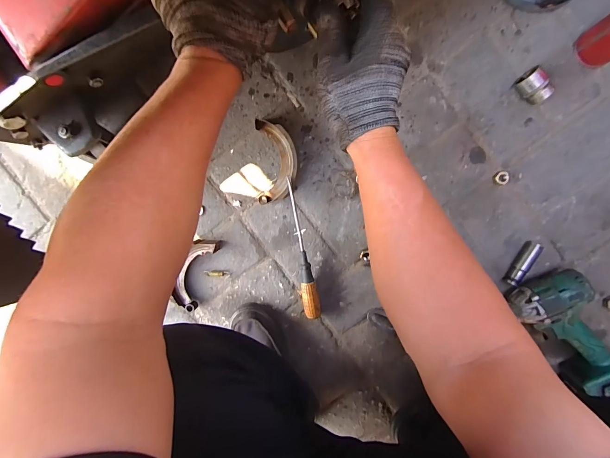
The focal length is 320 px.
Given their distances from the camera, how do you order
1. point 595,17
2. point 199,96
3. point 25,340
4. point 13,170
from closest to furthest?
point 25,340 < point 199,96 < point 595,17 < point 13,170

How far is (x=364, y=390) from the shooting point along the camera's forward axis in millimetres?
606

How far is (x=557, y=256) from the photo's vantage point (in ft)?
1.76

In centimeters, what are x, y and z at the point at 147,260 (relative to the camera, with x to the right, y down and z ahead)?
(-10.3, 2.1, 20.8)

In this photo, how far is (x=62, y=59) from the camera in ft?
1.38

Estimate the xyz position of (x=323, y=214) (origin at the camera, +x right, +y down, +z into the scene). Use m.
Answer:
(0.032, -0.025, 0.564)

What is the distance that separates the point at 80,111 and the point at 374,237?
488 millimetres

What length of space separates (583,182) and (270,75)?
0.55 metres

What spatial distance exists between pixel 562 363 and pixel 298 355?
0.47m

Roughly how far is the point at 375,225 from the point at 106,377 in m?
0.23

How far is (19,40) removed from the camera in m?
0.42

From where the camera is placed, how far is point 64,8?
40.3 centimetres

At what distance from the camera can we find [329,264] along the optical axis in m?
0.58

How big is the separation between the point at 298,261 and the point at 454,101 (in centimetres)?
37.5

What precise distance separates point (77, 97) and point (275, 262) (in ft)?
1.31

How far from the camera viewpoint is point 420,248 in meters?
0.27

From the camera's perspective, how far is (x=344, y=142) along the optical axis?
285mm

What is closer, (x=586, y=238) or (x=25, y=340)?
(x=25, y=340)

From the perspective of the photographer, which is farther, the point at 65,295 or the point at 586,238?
the point at 586,238

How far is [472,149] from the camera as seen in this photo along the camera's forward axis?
1.722ft

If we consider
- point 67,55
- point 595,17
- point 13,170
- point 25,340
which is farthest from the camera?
point 13,170

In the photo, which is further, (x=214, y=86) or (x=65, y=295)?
(x=214, y=86)

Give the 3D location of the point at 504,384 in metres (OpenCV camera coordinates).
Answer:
(0.144, 0.112, 0.230)
